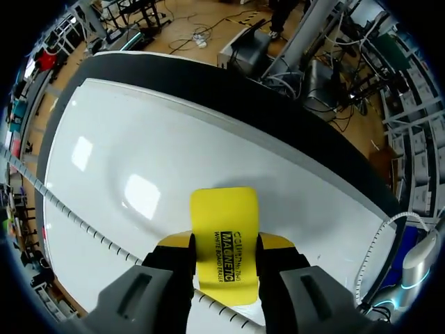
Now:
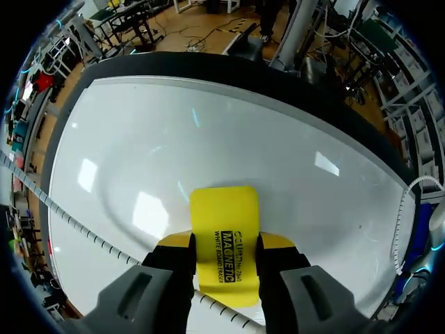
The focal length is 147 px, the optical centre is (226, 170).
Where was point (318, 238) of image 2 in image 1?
hidden
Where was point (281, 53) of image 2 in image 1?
[286, 53]
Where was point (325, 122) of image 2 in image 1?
[302, 152]
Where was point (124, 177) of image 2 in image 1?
[112, 187]
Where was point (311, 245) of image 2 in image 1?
hidden
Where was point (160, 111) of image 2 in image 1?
[143, 129]
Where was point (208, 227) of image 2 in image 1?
moved
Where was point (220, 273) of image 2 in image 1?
moved
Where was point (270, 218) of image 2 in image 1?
hidden
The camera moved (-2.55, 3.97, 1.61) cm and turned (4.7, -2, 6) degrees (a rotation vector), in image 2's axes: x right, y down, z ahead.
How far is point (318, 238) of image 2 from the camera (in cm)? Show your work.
Match in image 1: hidden, so can't triangulate
Depth by eye ~ 12.0 cm
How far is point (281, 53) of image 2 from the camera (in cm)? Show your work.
Match in image 1: (286, 53)
Lens distortion: too large to triangulate
Depth by eye ~ 65.1 cm
